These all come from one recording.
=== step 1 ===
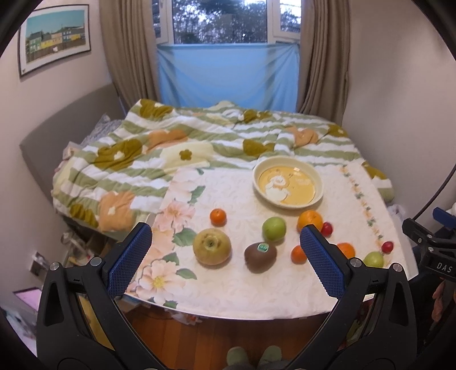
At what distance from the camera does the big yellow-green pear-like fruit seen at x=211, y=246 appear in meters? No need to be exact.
0.29
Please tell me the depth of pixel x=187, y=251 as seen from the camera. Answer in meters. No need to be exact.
0.33
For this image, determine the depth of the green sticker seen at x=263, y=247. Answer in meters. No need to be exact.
0.30
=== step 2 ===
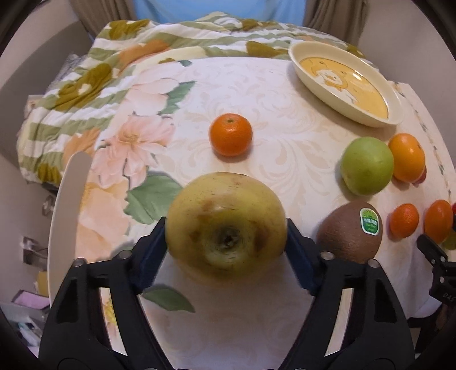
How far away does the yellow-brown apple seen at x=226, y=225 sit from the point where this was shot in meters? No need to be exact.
0.07
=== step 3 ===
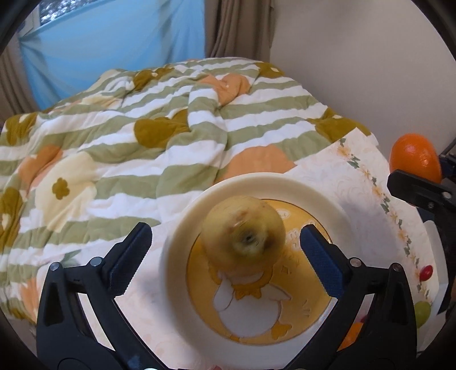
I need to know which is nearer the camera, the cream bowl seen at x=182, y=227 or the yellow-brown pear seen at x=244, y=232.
yellow-brown pear
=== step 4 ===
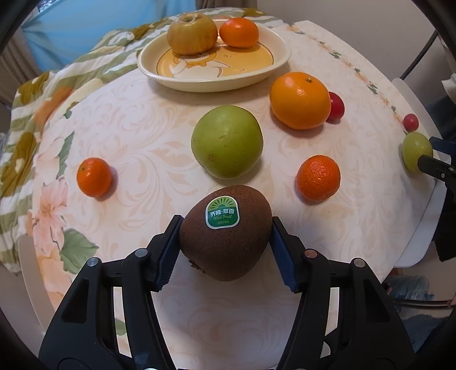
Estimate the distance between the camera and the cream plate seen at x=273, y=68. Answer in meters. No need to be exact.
0.15
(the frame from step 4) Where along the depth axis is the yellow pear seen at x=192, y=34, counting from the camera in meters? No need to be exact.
0.17
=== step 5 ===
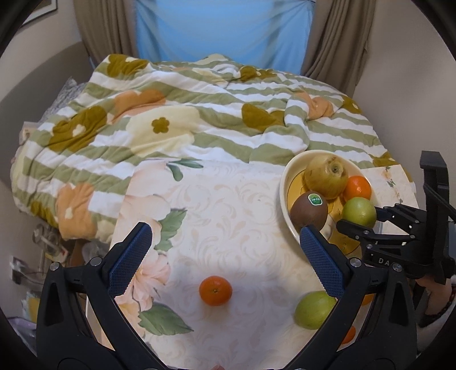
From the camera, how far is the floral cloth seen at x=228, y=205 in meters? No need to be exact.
0.25
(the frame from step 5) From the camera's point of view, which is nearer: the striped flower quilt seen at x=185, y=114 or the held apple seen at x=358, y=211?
held apple
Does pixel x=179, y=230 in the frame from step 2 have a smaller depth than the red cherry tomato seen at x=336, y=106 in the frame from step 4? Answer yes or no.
yes
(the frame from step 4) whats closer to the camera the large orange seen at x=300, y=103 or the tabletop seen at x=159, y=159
large orange
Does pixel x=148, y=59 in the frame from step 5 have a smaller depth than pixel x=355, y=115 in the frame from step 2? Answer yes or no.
no
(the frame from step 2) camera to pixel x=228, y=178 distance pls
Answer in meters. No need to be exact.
0.09
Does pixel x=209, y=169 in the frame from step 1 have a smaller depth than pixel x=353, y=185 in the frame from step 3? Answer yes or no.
no
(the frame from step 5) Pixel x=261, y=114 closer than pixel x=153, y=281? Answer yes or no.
no
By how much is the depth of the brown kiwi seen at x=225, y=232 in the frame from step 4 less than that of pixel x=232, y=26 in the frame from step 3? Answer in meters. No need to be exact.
0.76
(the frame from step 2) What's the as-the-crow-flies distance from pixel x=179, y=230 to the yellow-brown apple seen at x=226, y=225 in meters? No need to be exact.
0.02
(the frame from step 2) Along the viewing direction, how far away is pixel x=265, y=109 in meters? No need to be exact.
0.18
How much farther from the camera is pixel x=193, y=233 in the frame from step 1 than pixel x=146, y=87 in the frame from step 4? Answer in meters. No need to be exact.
0.18
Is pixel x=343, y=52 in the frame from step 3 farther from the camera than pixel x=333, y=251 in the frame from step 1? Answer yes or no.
yes
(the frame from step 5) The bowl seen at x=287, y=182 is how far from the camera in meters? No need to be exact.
0.25
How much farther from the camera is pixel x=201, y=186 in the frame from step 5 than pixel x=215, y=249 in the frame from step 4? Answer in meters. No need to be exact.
0.18
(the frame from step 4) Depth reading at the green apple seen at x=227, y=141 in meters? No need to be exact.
0.10
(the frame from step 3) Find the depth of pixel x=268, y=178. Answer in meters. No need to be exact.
0.18
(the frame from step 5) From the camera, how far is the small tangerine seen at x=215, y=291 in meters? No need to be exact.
0.16
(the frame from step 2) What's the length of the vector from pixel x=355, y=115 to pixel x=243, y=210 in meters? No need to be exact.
0.17
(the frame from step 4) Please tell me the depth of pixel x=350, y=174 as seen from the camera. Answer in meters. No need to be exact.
0.14
